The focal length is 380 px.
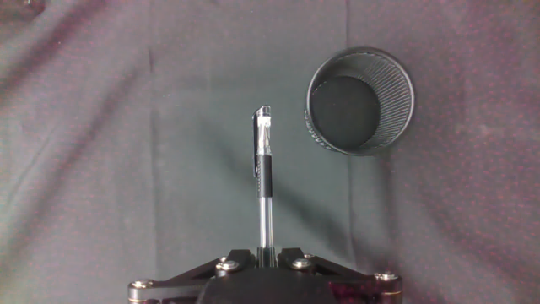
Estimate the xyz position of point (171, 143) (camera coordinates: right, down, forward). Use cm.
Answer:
(-11.0, -0.5, 41.4)

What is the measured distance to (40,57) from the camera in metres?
0.416

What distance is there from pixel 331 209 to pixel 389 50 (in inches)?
7.12

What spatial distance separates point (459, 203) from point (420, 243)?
5.8 centimetres

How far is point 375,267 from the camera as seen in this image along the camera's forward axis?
0.402 m

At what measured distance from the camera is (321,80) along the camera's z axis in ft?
1.224

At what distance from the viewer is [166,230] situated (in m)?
0.413

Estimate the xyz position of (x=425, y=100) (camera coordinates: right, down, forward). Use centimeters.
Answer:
(16.2, -5.1, 40.5)

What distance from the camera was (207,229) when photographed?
0.411 meters

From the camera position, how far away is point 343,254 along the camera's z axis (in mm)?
404

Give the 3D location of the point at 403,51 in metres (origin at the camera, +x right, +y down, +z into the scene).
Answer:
(0.140, -0.104, 0.407)

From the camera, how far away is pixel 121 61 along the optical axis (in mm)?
417

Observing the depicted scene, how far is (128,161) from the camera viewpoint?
0.416m

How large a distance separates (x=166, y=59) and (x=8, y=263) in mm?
283

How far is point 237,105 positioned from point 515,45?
0.301m

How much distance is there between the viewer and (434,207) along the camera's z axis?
40.2 cm

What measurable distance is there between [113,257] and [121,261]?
10mm

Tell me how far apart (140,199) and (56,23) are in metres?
0.211
